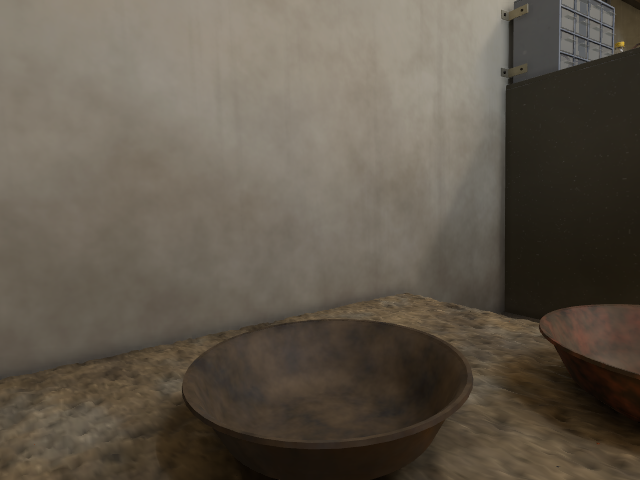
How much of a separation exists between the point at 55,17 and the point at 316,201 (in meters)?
0.650

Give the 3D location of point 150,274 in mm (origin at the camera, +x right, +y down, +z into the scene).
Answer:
(-359, 73, 834)

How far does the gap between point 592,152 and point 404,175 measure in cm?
59.5

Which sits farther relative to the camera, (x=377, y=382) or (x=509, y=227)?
(x=509, y=227)

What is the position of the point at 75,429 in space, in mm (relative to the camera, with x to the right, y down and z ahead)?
(-335, 260, 541)

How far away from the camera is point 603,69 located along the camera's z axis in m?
1.184

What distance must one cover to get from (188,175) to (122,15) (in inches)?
12.97

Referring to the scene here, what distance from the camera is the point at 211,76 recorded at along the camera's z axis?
87.7 cm

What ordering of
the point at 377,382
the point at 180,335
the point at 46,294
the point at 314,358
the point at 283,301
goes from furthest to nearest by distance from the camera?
1. the point at 283,301
2. the point at 180,335
3. the point at 46,294
4. the point at 314,358
5. the point at 377,382

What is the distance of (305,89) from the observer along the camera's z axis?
100.6 centimetres

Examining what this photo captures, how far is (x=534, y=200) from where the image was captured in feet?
4.570

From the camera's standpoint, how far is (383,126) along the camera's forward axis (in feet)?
3.778

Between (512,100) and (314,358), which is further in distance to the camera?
(512,100)

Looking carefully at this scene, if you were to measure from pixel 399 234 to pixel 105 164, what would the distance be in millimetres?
807

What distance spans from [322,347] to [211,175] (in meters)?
0.473

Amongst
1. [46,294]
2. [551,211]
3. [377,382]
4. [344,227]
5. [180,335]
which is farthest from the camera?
[551,211]

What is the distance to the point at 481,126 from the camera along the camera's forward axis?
139.2cm

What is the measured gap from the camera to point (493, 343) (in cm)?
78.8

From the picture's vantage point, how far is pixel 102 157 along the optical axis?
30.45 inches

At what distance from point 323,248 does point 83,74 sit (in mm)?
651

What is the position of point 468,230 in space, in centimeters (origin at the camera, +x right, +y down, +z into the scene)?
(52.3, -3.3, 138.8)

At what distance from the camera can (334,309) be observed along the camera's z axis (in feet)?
3.567

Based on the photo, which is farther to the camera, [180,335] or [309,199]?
[309,199]
